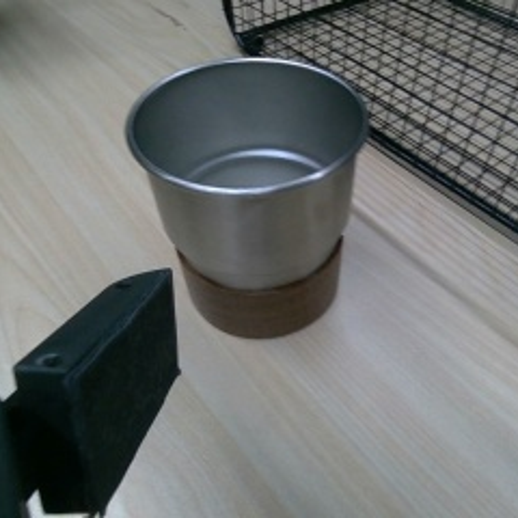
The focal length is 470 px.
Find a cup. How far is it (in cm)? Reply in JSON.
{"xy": [247, 130], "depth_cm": 19.8}
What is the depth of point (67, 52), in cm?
34.8
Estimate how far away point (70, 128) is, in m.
0.28
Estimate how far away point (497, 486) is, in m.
0.16
